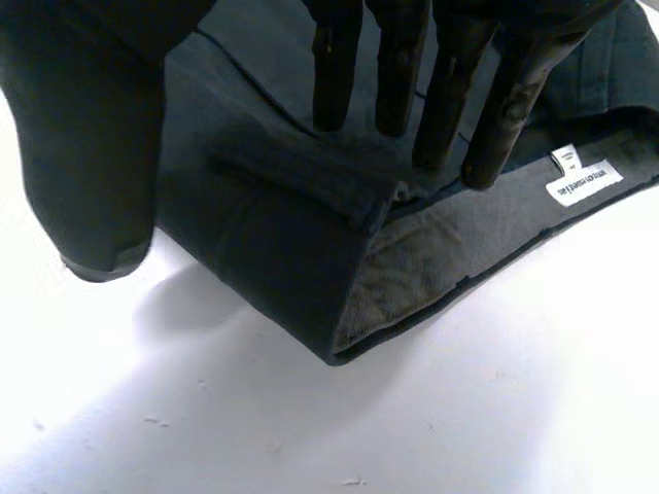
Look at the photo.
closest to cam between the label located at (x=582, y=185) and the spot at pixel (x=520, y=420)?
The spot at pixel (x=520, y=420)
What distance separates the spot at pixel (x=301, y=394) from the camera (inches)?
5.5 inches
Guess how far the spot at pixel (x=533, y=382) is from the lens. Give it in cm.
16.2 centimeters
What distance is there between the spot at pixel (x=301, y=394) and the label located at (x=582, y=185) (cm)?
20.1 centimeters
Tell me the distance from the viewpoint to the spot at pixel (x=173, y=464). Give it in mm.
120 millimeters
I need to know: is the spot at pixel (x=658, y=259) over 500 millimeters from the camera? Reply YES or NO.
NO
